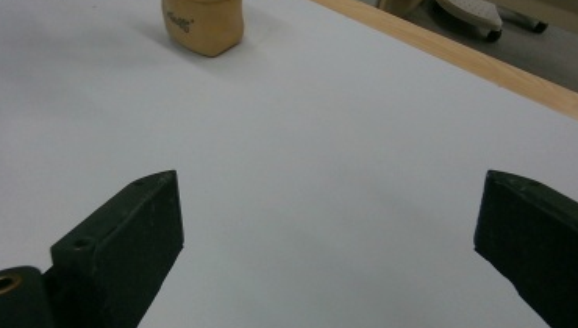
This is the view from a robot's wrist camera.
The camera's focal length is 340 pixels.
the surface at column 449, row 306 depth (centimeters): 21
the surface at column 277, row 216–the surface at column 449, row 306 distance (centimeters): 12
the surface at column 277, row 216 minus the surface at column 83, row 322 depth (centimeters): 18
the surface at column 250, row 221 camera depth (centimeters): 24
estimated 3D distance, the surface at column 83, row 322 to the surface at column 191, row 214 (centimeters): 18
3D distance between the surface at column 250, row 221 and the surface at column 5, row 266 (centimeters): 15
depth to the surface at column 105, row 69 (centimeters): 33
